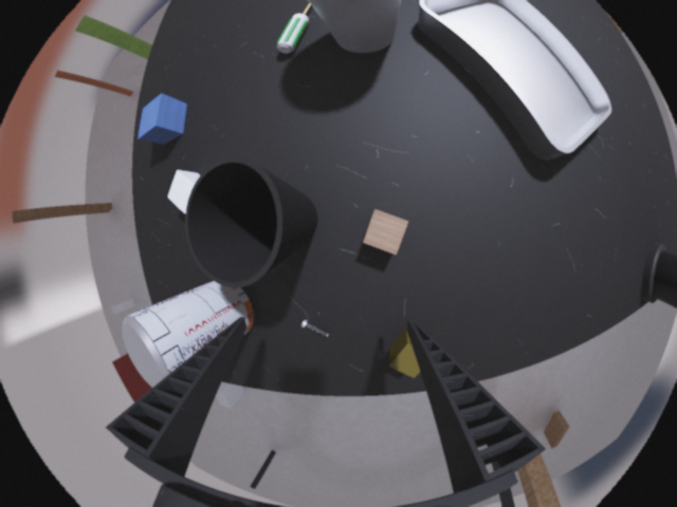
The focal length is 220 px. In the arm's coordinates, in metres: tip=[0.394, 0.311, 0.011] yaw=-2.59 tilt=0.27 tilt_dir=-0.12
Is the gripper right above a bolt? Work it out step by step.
Bolt: at (314, 329)
Spot straight below the gripper: (344, 293)
Error right in the image: about -0.027 m
Error up in the image: about -0.036 m
Image right, in the arm's axes = (cos(yaw), sin(yaw)) = (cos(-2.59), sin(-2.59)) = (-0.852, -0.524)
Image up, in the arm's axes = (-sin(yaw), cos(yaw)) = (0.524, -0.852)
Move = error right * image right + error up * image up = -0.027 * (-0.852, -0.524) + (-0.036) * (0.524, -0.852) = (0.004, 0.045) m
Goal = tip + move = (0.394, 0.311) + (0.004, 0.045) = (0.398, 0.356) m
Length of the move = sqrt(0.004^2 + 0.045^2) = 0.045 m
Lined up (within 0.02 m)? 0.045 >= 0.02, so no
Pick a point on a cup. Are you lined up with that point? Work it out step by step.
Cup: at (360, 22)
Spot straight below the gripper: (344, 293)
Error right in the image: about 0.024 m
Error up in the image: about 0.220 m
Image right, in the arm's axes = (cos(yaw), sin(yaw)) = (cos(-2.59), sin(-2.59)) = (-0.852, -0.524)
Image up, in the arm's axes = (-sin(yaw), cos(yaw)) = (0.524, -0.852)
Move = error right * image right + error up * image up = 0.024 * (-0.852, -0.524) + 0.220 * (0.524, -0.852) = (0.095, -0.200) m
Goal = tip + move = (0.394, 0.311) + (0.095, -0.200) = (0.489, 0.111) m
Length of the move = sqrt(0.095^2 + (-0.200)^2) = 0.221 m
Lined up (within 0.02 m)? 0.221 >= 0.02, so no
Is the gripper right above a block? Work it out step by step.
Block: at (385, 231)
Spot straight below the gripper: (344, 293)
Error right in the image: about 0.034 m
Error up in the image: about 0.055 m
Image right, in the arm's axes = (cos(yaw), sin(yaw)) = (cos(-2.59), sin(-2.59)) = (-0.852, -0.524)
Image up, in the arm's axes = (-sin(yaw), cos(yaw)) = (0.524, -0.852)
Move = error right * image right + error up * image up = 0.034 * (-0.852, -0.524) + 0.055 * (0.524, -0.852) = (0.000, -0.065) m
Goal = tip + move = (0.394, 0.311) + (0.000, -0.065) = (0.394, 0.246) m
Length of the move = sqrt(0.000^2 + (-0.065)^2) = 0.065 m
Lined up (within 0.02 m)? 0.065 >= 0.02, so no
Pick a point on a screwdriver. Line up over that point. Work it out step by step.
Screwdriver: at (293, 32)
Spot straight below the gripper: (344, 293)
Error right in the image: about -0.046 m
Error up in the image: about 0.261 m
Image right, in the arm's axes = (cos(yaw), sin(yaw)) = (cos(-2.59), sin(-2.59)) = (-0.852, -0.524)
Image up, in the arm's axes = (-sin(yaw), cos(yaw)) = (0.524, -0.852)
Move = error right * image right + error up * image up = -0.046 * (-0.852, -0.524) + 0.261 * (0.524, -0.852) = (0.176, -0.198) m
Goal = tip + move = (0.394, 0.311) + (0.176, -0.198) = (0.570, 0.113) m
Length of the move = sqrt(0.176^2 + (-0.198)^2) = 0.265 m
Lined up already (within 0.02 m)? 0.265 >= 0.02, so no
